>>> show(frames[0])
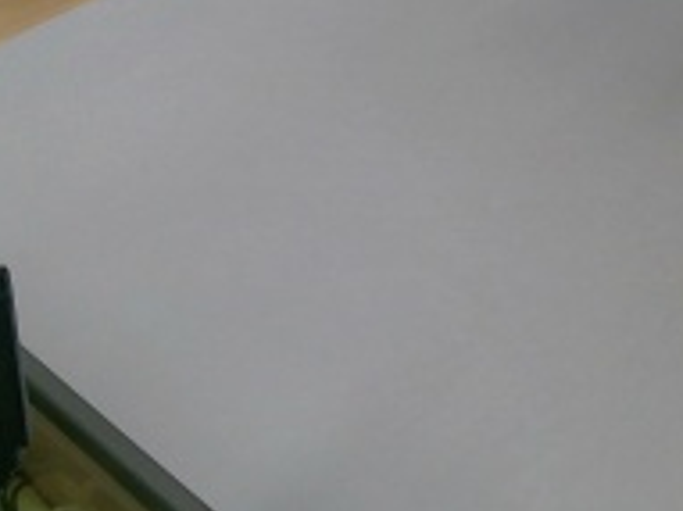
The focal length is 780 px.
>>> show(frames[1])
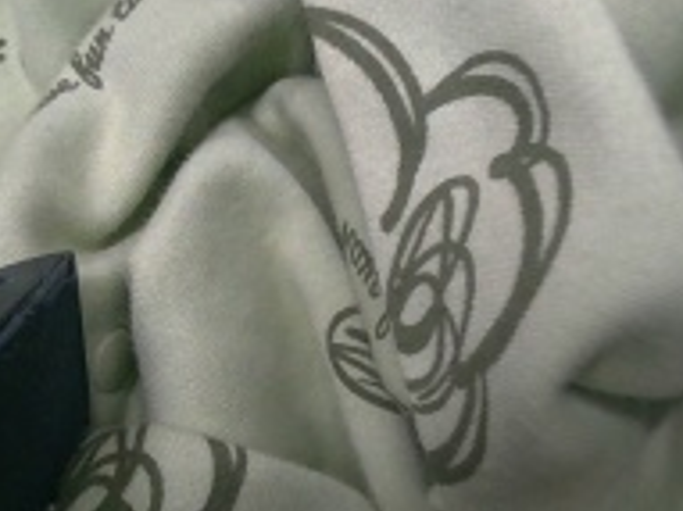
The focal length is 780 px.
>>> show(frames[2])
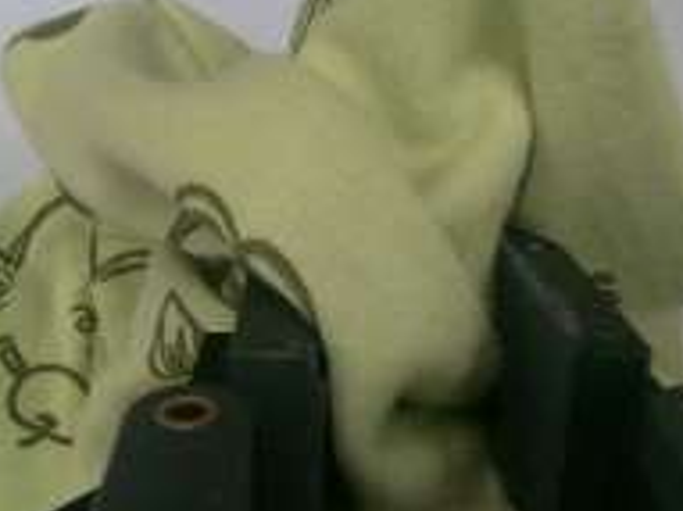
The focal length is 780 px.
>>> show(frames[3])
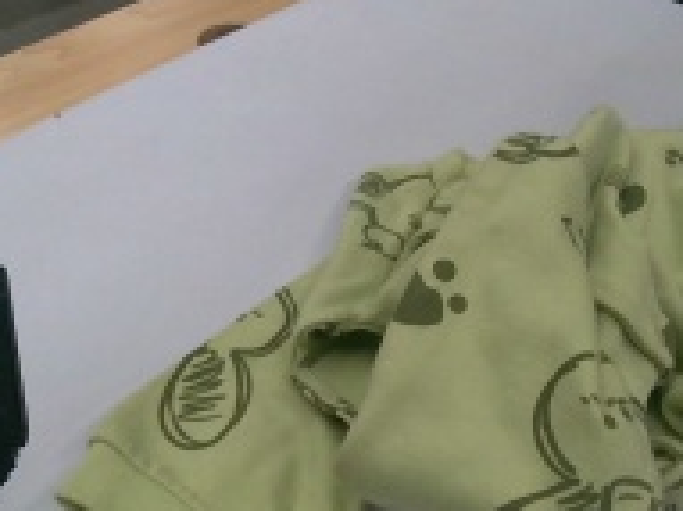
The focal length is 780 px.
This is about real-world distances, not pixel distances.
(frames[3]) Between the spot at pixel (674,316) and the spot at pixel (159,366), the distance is 187 millimeters.
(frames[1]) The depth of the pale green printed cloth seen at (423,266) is 80 millimeters.
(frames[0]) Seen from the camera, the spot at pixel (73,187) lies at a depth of 320 millimeters.
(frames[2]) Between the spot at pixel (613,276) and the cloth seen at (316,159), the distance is 48 millimeters.
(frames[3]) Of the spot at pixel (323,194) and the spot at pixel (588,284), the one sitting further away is the spot at pixel (323,194).
